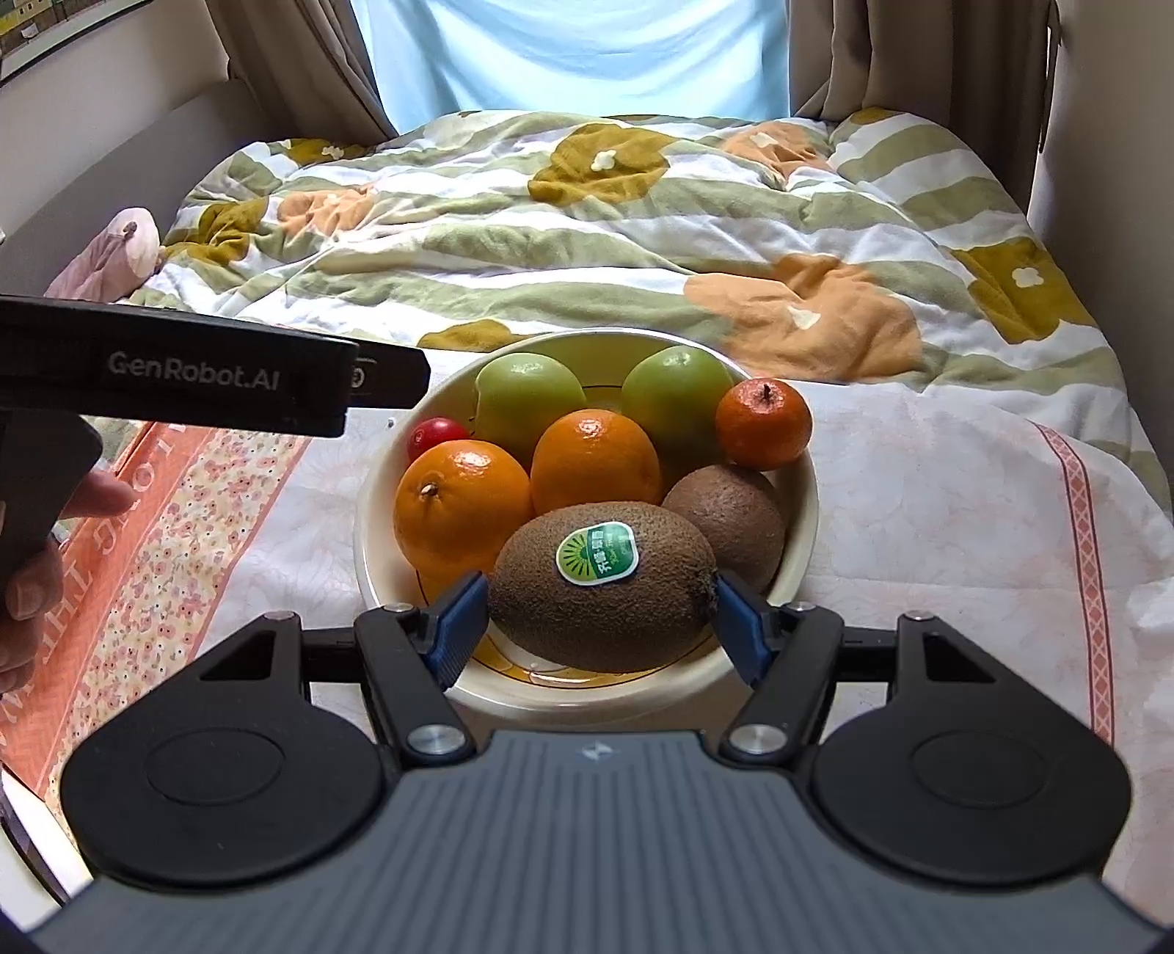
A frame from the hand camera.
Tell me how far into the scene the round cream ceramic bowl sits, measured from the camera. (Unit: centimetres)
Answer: 20.3 centimetres
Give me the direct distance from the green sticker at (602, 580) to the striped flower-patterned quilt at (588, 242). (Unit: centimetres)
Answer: 68.8 centimetres
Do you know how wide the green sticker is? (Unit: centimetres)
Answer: 1.9 centimetres
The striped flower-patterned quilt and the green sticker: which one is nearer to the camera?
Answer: the green sticker
